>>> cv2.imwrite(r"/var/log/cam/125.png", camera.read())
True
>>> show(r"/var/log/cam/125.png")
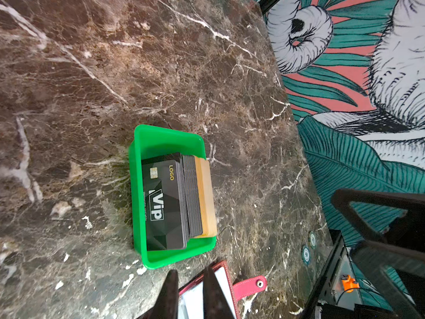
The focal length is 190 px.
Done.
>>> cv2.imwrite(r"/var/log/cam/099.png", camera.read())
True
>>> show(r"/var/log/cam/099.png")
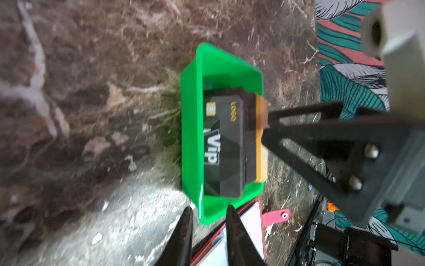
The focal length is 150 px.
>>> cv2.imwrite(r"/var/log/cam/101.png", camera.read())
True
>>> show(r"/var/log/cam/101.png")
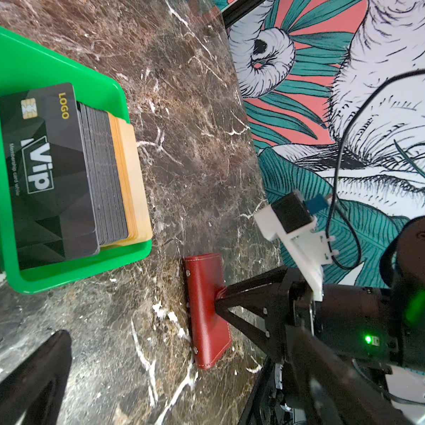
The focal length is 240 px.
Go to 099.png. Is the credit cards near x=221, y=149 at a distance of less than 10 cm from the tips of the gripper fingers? Yes.
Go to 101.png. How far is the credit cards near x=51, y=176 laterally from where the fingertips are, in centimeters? About 7.3 cm to the left, I think.
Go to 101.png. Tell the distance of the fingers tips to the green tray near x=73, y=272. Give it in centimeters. Something like 7.1 cm.
